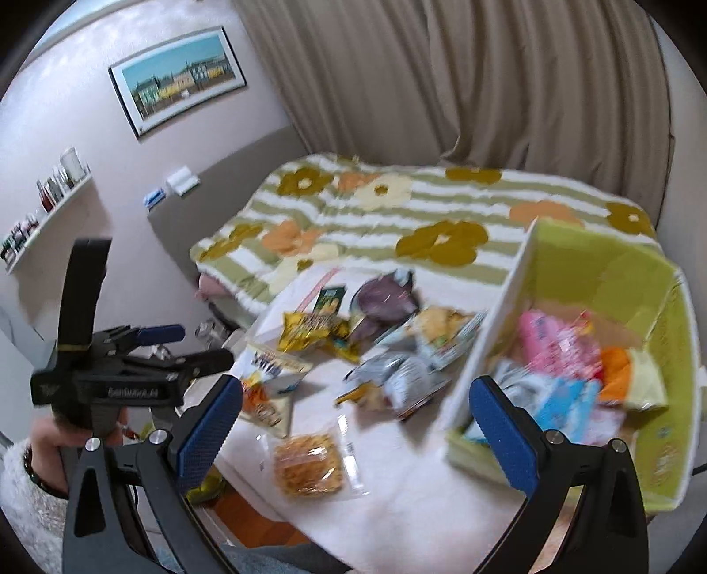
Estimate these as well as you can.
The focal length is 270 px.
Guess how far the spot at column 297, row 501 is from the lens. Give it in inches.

Roughly 10.2 inches from the viewpoint.

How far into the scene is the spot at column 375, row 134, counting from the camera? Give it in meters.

The camera is 1.391 meters from the spot at column 375, row 134.

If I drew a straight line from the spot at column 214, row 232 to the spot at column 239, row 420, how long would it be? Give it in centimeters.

~115.0 centimeters

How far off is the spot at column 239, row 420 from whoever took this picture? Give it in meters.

The spot at column 239, row 420 sits about 0.364 meters away.

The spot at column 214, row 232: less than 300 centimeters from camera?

Yep.

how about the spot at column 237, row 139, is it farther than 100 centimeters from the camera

Yep.

